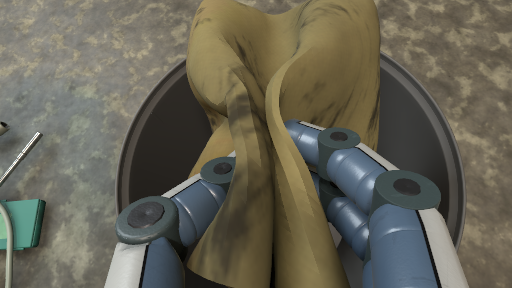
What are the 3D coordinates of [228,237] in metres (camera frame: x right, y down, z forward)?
(-0.007, 0.024, 0.075)

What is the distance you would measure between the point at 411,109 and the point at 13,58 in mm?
750

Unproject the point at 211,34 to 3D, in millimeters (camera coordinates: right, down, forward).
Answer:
(-20, -50, 134)

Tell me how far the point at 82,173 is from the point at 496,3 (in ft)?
2.692

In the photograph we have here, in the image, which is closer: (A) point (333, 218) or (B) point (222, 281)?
(B) point (222, 281)

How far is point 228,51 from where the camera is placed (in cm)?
12.4

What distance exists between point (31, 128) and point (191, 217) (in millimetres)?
615

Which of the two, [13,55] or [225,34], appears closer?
[225,34]

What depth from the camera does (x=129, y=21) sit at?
616mm

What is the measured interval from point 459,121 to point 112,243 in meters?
0.595

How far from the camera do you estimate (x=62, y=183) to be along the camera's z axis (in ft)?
1.658

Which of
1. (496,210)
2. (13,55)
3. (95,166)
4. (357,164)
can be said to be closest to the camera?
(357,164)

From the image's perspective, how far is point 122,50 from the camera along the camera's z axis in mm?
592

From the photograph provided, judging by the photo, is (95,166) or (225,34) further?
(95,166)

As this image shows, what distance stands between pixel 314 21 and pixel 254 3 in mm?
523

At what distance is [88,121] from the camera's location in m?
0.543

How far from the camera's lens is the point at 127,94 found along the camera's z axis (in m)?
0.555

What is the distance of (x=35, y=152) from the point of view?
20.88 inches

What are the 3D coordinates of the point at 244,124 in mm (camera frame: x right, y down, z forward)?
(-4, -6, 94)

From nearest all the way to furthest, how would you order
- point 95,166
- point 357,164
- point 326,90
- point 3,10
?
1. point 357,164
2. point 326,90
3. point 95,166
4. point 3,10

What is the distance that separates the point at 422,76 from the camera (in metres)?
0.514

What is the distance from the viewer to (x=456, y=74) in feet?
1.672
